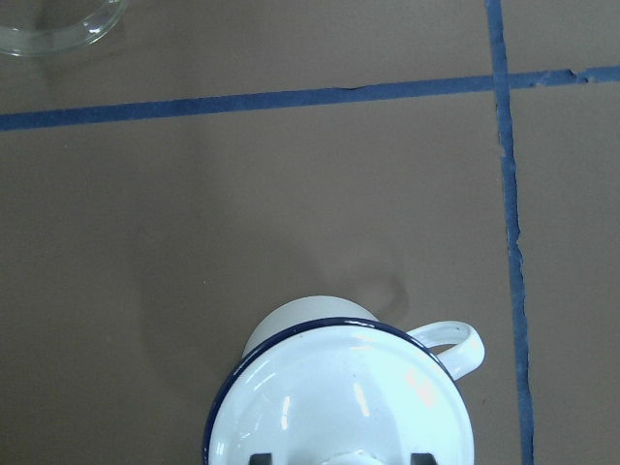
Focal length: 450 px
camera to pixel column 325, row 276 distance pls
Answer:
Approximately 28.1 cm
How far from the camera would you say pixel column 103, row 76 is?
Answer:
Approximately 26.8 cm
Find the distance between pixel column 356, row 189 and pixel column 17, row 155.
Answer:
Approximately 20.4 cm
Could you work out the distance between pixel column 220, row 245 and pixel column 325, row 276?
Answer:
Approximately 6.8 cm
